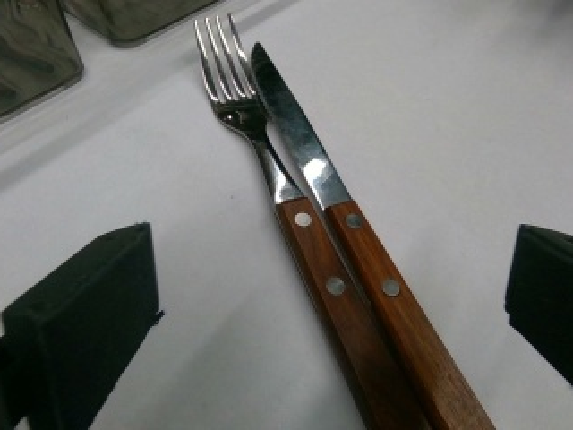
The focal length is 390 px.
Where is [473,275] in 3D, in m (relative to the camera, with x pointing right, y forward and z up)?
(0.069, 0.142, -0.022)

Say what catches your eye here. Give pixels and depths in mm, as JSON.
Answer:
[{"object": "knife", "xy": [298, 135], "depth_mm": 166}, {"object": "fork", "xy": [226, 61], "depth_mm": 187}]

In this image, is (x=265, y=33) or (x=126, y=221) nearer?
(x=126, y=221)

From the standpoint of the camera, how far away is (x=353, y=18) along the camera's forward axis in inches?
9.24

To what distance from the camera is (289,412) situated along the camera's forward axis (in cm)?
11.2

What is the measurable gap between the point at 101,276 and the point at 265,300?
2.67 inches

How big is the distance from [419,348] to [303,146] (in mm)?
90

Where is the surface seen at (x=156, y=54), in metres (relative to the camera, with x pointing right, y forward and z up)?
(-0.066, 0.198, 0.081)

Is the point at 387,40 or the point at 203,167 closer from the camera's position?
the point at 203,167

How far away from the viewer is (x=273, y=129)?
6.85 inches

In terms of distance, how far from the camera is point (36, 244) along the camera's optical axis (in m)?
0.135

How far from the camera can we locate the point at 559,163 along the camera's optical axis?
0.589 ft

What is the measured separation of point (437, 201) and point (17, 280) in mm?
156

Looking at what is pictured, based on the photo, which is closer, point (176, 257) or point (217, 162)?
point (176, 257)

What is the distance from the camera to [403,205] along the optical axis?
15.8cm

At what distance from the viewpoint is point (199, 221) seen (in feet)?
0.478

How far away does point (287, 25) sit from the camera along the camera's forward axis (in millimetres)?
223

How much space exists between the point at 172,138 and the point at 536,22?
25.3 centimetres
